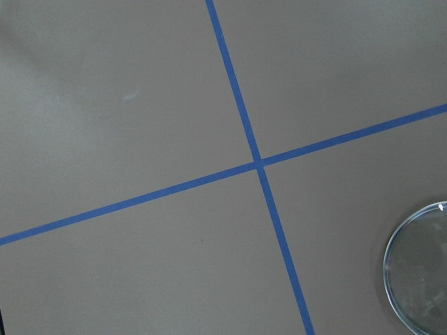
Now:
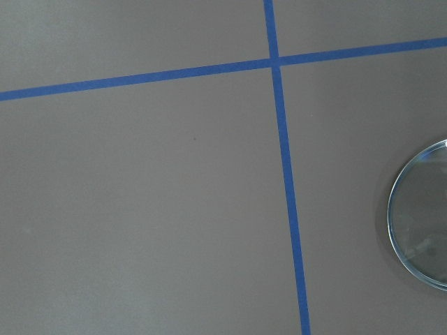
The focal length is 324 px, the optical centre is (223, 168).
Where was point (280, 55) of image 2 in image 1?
[262, 157]
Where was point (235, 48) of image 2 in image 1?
[224, 158]
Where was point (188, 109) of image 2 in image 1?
[193, 215]
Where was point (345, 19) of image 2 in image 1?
[311, 118]
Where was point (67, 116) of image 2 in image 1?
[95, 237]
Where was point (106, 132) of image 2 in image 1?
[128, 245]
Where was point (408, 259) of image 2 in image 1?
[414, 323]
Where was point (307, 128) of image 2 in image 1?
[297, 216]
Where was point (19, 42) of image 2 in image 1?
[51, 183]
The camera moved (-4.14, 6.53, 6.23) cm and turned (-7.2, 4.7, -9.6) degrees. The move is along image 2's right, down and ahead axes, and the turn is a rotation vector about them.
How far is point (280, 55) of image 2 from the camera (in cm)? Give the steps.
Same point in image 1: (262, 157)
Lens distortion: small
With the camera's turn undone = (262, 157) rotated by (7.2, -4.7, 9.6) degrees = (240, 121)
Shift in y = 121 − 55 = 66 px
Pixels from centre = 121 − 168 = -47 px
Depth = (focal length × move down − pixels from centre × move ahead) / shift = (324 × 6.53 − (-47) × 6.23) / 66 = (2115.72 − (-292.81)) / 66 = 2408.53 / 66 = 36.5 cm
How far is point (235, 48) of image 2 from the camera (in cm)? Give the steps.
Same point in image 1: (224, 158)
Lens distortion: small
With the camera's turn undone = (224, 158) rotated by (7.2, -4.7, 9.6) degrees = (202, 115)
Shift in y = 115 − 48 = 67 px
Pixels from centre = 115 − 168 = -53 px
Depth = (focal length × move down − pixels from centre × move ahead) / shift = (324 × 6.53 − (-53) × 6.23) / 67 = (2115.72 − (-330.19)) / 67 = 2445.91 / 67 = 36.5 cm
